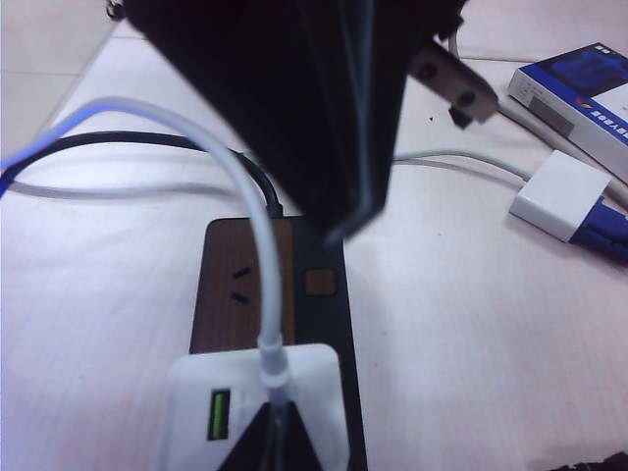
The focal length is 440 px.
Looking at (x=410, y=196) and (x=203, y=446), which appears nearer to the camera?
(x=203, y=446)

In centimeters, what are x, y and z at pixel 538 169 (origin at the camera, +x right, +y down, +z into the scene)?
(12.1, -3.6, 24.8)

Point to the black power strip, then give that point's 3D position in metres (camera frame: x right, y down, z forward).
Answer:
[331, 335], at (0.004, 0.038, 0.167)

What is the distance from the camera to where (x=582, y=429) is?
0.183 metres

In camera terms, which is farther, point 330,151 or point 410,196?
point 410,196

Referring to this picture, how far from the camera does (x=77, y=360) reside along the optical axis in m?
0.199

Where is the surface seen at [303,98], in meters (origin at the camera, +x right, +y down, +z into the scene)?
(-0.003, -0.023, 0.077)

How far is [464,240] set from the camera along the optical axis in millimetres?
236

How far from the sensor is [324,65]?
74 millimetres

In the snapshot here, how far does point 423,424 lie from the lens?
18.4 centimetres

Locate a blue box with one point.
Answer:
[589,93]

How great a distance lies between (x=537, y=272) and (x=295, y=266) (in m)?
0.126

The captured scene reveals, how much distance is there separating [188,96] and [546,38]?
267mm

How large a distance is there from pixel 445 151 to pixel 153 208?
6.84 inches

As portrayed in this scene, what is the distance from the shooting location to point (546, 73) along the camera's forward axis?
29.0 cm

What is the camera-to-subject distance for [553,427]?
0.602ft

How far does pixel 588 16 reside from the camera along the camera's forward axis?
35.9 centimetres

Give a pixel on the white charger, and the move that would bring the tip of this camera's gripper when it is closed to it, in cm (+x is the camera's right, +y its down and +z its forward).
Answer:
[305, 393], offset (0.5, 0.3, 1.8)

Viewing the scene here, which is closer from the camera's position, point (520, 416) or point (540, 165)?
point (520, 416)

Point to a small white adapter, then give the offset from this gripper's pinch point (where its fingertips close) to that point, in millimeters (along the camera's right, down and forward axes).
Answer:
(559,194), offset (136, -58, 141)

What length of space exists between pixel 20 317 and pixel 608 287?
0.932 feet
